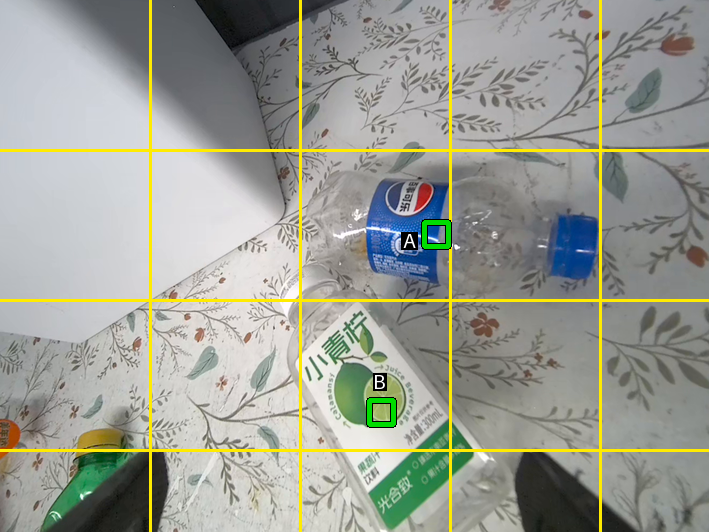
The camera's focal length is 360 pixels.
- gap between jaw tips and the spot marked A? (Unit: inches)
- Estimated at 4.9 in.
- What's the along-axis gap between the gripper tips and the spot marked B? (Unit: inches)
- Around 2.7 in to go.
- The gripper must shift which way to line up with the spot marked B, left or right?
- Confirmed: right.
